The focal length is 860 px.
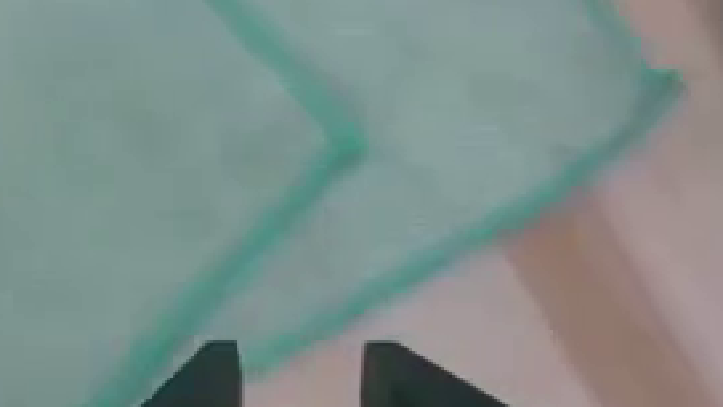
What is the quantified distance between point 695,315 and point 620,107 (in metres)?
0.063

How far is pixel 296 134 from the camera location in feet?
0.693

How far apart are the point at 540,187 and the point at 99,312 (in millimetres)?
125

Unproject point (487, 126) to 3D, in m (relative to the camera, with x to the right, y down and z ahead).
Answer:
(0.032, -0.021, 0.240)

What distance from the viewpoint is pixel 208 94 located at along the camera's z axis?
202 mm

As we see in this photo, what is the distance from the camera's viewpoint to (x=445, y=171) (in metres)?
0.230

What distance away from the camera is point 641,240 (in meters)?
0.258

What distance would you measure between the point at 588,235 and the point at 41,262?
0.487ft

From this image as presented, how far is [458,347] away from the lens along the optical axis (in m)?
0.222

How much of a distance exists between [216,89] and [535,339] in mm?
105

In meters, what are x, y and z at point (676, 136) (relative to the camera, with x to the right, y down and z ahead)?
(0.091, -0.019, 0.274)

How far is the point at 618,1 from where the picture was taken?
0.274m

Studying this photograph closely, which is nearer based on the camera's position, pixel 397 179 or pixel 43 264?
pixel 43 264

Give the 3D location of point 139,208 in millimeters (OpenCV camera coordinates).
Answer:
(-50, 1, 188)

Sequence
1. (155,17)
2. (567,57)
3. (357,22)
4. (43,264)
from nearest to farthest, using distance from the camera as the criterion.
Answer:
(43,264)
(155,17)
(357,22)
(567,57)

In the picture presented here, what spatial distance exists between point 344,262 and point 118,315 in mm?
57

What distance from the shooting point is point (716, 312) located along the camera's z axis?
26.7 centimetres

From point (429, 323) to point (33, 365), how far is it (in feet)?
0.318

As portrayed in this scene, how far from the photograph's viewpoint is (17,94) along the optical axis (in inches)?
7.05

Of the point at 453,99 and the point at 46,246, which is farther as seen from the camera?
the point at 453,99

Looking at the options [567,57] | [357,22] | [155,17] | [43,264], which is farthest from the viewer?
[567,57]

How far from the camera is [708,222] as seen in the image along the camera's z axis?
27.3 centimetres

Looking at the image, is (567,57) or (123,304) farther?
(567,57)
